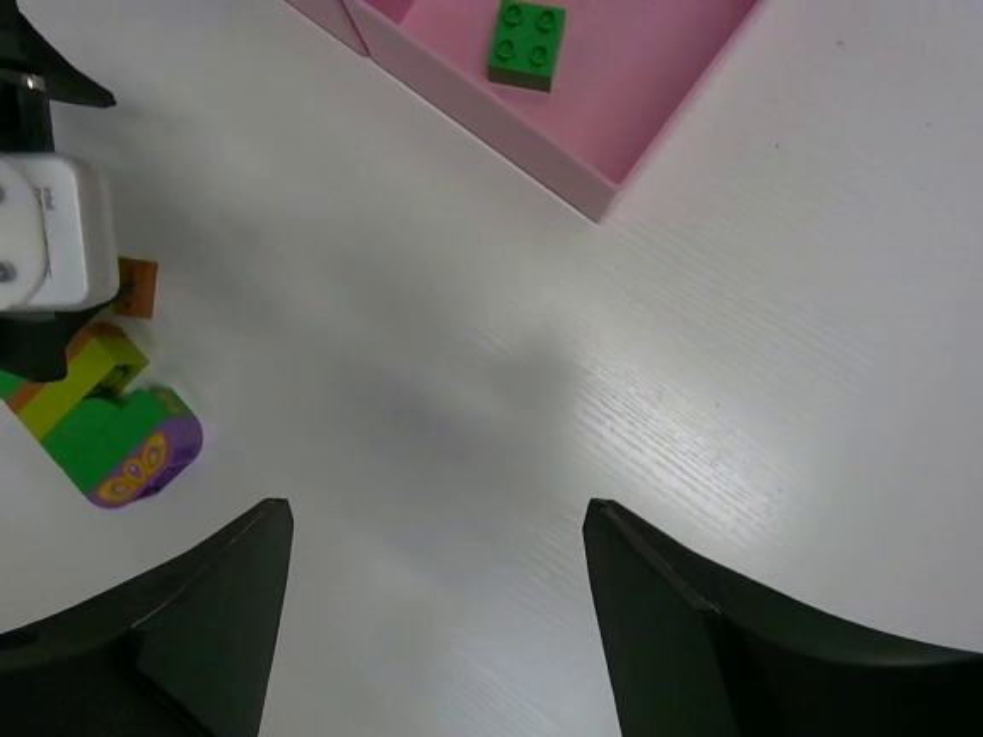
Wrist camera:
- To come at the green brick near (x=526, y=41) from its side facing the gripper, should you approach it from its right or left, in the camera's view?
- Left
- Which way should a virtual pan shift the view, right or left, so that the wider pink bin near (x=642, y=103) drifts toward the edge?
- Left
